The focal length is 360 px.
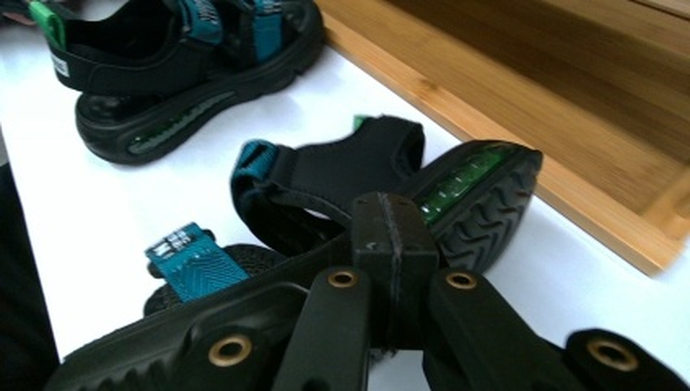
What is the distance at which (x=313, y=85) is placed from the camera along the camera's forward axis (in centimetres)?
27.1

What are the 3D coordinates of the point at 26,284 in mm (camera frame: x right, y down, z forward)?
(-285, 80, 315)

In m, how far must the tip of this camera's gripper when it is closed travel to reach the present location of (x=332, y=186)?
0.037

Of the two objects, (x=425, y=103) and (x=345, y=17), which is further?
(x=345, y=17)

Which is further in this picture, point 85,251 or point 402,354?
point 85,251

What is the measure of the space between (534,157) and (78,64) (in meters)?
0.230

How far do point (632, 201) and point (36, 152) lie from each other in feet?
1.279

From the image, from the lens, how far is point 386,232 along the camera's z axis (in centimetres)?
8.2

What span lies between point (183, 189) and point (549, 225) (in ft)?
0.714

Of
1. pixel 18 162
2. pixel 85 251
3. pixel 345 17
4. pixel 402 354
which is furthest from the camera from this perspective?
pixel 345 17

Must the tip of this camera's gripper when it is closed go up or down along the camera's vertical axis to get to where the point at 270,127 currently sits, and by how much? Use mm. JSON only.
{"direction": "up", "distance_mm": 54}

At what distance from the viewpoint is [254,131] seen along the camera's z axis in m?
0.250

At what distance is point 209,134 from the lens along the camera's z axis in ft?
0.831

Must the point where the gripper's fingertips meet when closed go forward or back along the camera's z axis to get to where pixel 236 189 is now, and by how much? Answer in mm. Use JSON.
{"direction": "forward", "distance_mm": 57}

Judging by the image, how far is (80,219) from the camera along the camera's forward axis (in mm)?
222

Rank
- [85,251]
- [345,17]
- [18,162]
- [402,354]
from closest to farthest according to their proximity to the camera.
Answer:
[402,354] < [85,251] < [18,162] < [345,17]

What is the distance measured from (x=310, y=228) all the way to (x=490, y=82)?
0.563 feet

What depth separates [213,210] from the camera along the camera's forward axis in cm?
21.5

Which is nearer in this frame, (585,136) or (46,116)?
(585,136)

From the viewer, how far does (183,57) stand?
212 millimetres

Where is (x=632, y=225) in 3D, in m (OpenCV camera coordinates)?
(0.144, 0.015, 0.176)

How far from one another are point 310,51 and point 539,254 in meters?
0.208

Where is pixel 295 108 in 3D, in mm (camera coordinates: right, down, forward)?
(-36, -64, 259)

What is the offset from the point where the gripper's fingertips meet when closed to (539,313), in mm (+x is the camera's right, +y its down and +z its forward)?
(83, 49, 53)

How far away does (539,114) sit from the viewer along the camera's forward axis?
0.227 m

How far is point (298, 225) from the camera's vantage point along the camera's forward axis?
170 millimetres

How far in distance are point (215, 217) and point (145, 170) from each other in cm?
7.1
